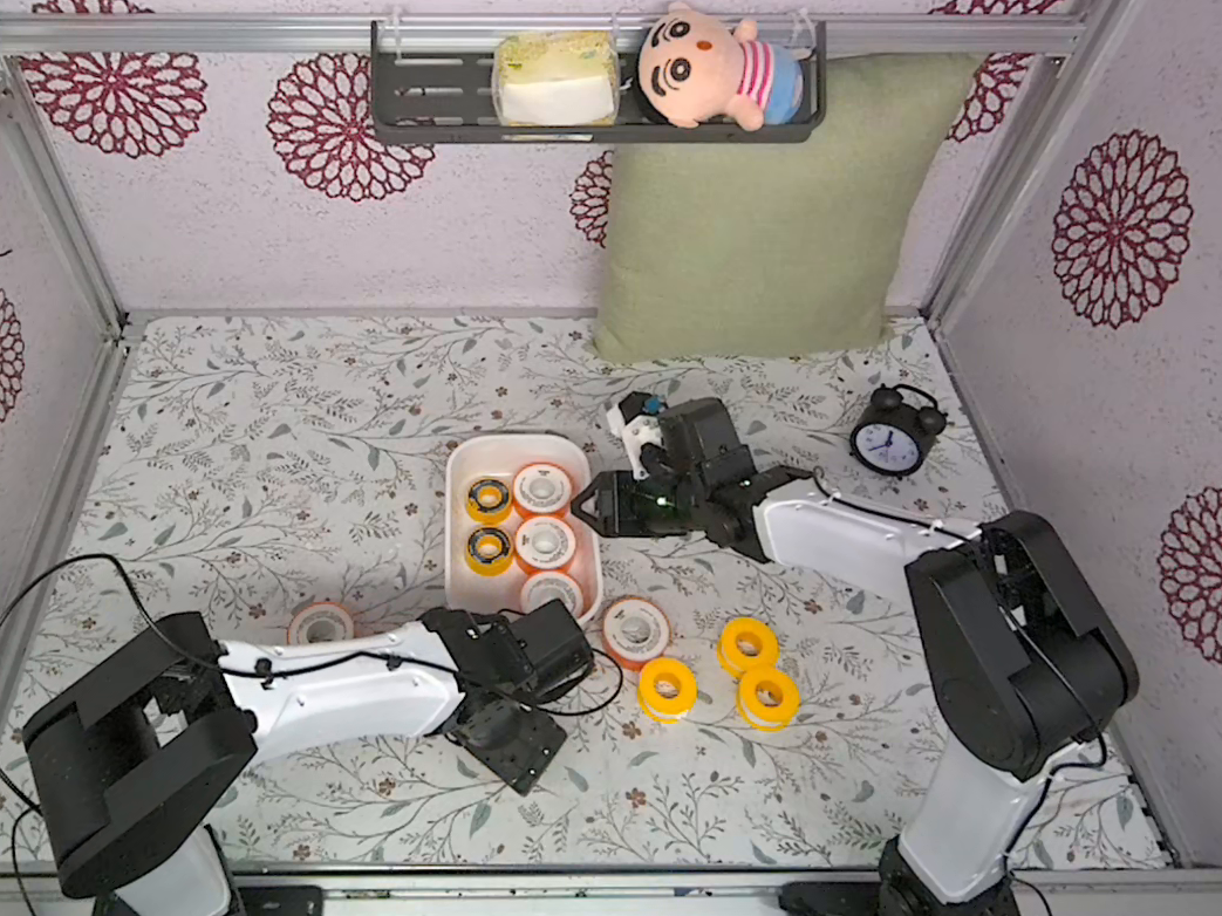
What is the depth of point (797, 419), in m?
1.129
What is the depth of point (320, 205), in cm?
114.8
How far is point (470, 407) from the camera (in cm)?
114.0
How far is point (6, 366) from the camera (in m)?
1.027
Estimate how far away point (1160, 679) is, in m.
0.879
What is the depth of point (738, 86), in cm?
88.6
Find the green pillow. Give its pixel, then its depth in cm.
(714, 248), 103.2 cm
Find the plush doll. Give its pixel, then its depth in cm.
(696, 68), 85.9 cm
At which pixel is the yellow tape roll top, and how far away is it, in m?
(745, 643), 0.920 m
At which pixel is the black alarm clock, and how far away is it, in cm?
(899, 424), 102.0 cm
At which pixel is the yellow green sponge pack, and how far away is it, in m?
(543, 79), 0.917 m
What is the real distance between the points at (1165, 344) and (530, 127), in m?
0.683
